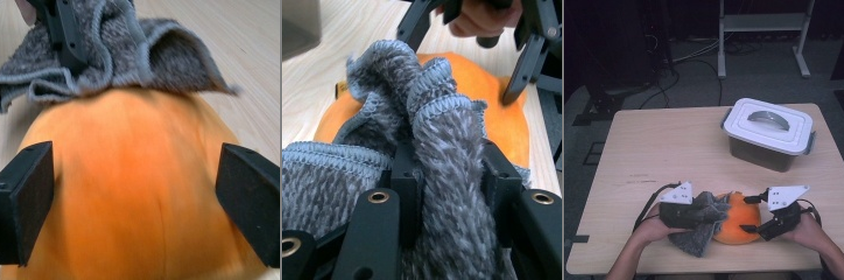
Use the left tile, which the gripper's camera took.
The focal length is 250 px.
1. Does the camera see the pumpkin @ [126, 175] at a greater distance than pixel [153, 61]?
No.
2. Depth reading at pixel [114, 64]? No need to be exact.
~0.14 meters.
3. Which one is more in the foreground, pixel [119, 149] or pixel [40, 184]?
Pixel [40, 184].
4. Camera-to-pixel [25, 77] range? No need to be exact.
~0.16 meters.
5. Depth estimate for pixel [214, 211], please. No need to be exact.
~0.10 meters.
6. Distance of pixel [47, 211] from the lens? No need to be exact.
~0.09 meters.
7. Distance between the pumpkin @ [126, 175] and pixel [114, 64] please
No need to be exact.
~0.07 meters.
